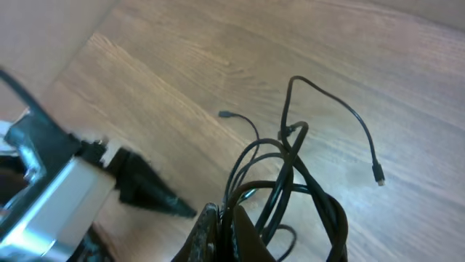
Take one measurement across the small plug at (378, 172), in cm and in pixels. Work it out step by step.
Actual size ~ 3.9 cm
Edge pixels: (375, 161), (382, 185)
Apparent size = sqrt((382 - 375)**2 + (185 - 161)**2) = 25 px
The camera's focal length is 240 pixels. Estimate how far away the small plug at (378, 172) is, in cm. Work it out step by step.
Distance from the camera = focal length * actual size / apparent size = 240 * 3.9 / 25 = 37.4 cm
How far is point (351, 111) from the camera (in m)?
0.424
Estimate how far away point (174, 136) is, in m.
0.529
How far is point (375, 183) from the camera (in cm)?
38.2
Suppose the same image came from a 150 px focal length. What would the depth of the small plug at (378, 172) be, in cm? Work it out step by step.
Distance from the camera = focal length * actual size / apparent size = 150 * 3.9 / 25 = 23.4 cm
